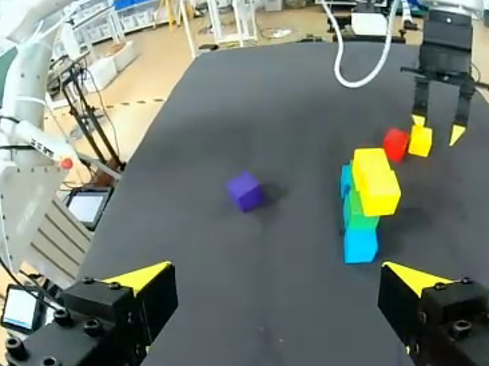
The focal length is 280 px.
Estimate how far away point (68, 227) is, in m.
0.527
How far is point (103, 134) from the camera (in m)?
1.336
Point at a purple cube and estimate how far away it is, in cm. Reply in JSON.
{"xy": [245, 190], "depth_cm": 32.9}
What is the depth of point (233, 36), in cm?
274.2
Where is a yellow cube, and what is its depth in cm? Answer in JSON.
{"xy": [420, 134], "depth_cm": 37.7}
